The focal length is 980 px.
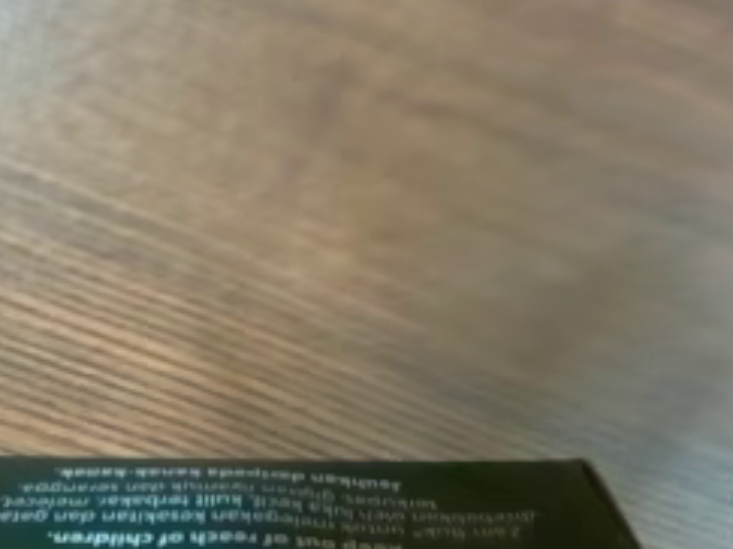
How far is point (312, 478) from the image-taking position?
0.08 m

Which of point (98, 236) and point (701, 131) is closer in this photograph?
point (98, 236)

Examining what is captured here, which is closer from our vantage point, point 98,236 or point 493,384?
point 98,236

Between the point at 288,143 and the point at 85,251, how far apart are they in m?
0.05

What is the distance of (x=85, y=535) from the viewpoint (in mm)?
71

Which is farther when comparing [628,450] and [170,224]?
[628,450]

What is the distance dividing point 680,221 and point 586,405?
0.04 m

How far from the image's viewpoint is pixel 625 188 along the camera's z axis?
0.21 m

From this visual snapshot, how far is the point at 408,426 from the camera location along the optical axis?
21.2 cm

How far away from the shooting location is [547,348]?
0.22 m

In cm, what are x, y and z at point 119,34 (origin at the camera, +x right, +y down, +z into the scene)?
(-4.8, -4.6, 18.8)

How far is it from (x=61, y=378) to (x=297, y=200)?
0.06 metres

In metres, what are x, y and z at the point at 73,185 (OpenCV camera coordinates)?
(-0.058, -0.018, 0.191)

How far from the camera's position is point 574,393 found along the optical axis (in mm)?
219

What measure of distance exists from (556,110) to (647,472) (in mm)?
83

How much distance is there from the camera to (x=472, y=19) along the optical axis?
20.2 centimetres

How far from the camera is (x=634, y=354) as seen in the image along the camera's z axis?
22.0 cm

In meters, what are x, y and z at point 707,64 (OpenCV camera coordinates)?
(0.069, -0.043, 0.213)

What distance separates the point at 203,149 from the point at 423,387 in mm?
68

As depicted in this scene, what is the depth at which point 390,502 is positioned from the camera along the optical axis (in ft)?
0.26
